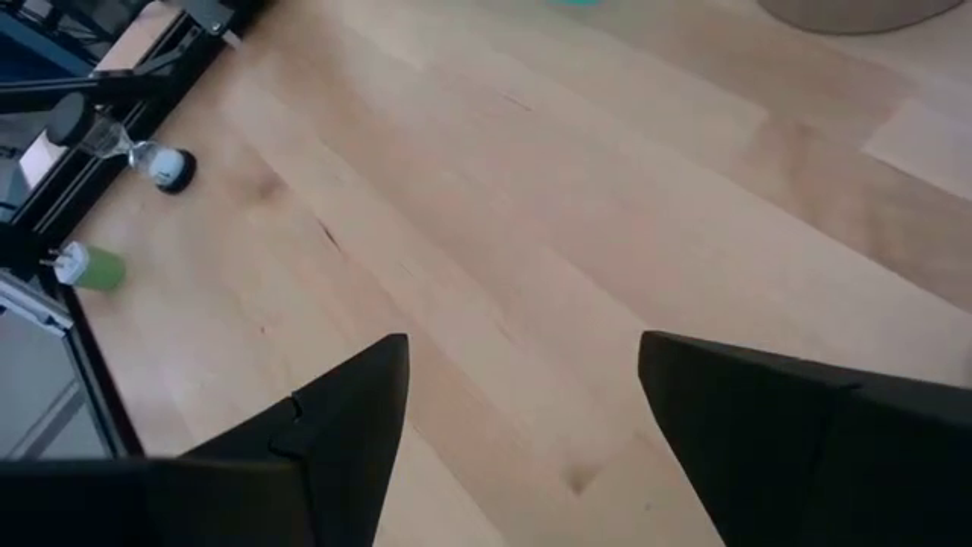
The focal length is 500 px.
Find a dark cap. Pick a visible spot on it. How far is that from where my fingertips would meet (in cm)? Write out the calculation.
Where the fingertips would meet: at (531, 356), depth ≈ 10.9 cm
Dark cap: at (72, 114), depth ≈ 39.1 cm
Forward = object depth − fingertip depth = 39.1 − 10.9 = 28.2 cm
Right of the fingertips ≈ -33.9 cm
Down from the fingertips ≈ -14.4 cm
Total distance = √(forward² + right² + down²) = √(28.2² + (-33.9)² + (-14.4)²) = 46.4 cm
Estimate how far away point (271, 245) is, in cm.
40.5
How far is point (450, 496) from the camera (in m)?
0.289
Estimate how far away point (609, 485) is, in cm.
25.8
